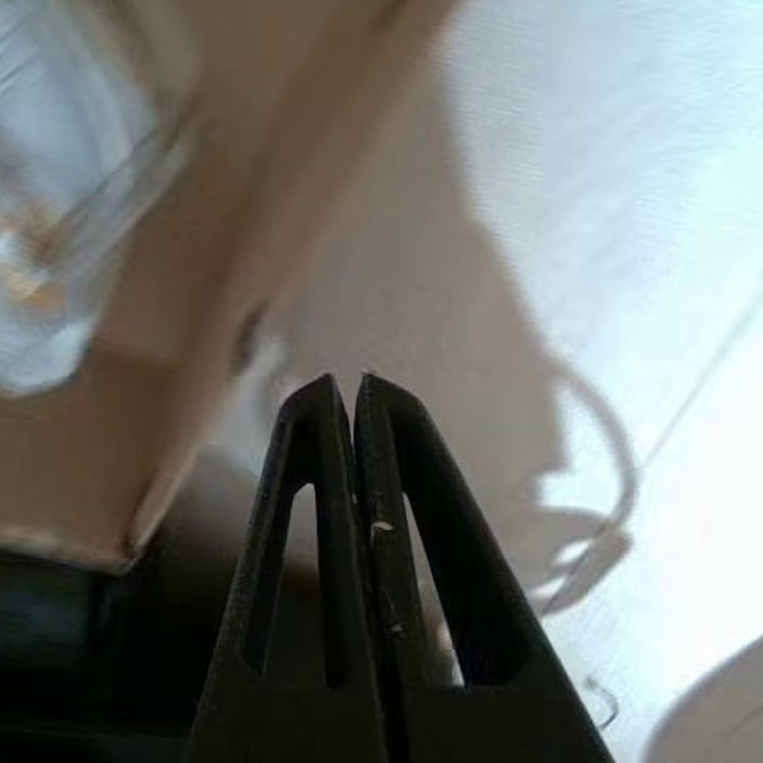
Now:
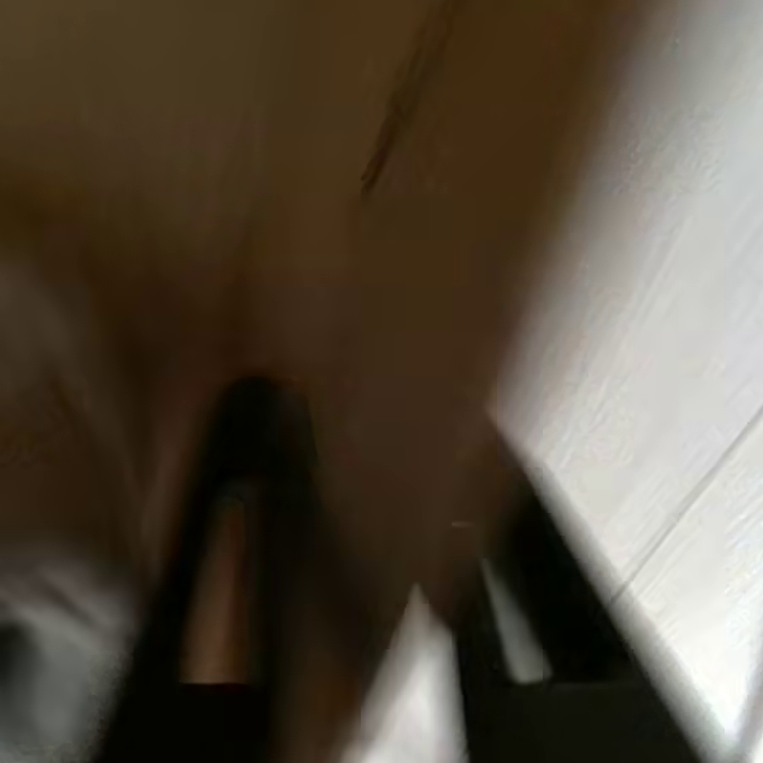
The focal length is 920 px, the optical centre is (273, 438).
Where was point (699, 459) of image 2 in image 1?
out of view
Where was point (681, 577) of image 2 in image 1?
out of view
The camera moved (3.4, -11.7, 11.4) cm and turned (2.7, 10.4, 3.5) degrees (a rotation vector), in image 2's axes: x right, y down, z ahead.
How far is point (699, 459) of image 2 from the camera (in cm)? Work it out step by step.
Same point in image 1: out of view, so can't triangulate
Estimated depth ≈ 26.2 cm
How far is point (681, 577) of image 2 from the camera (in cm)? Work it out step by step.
Same point in image 1: out of view, so can't triangulate
Estimated depth ≈ 30.8 cm
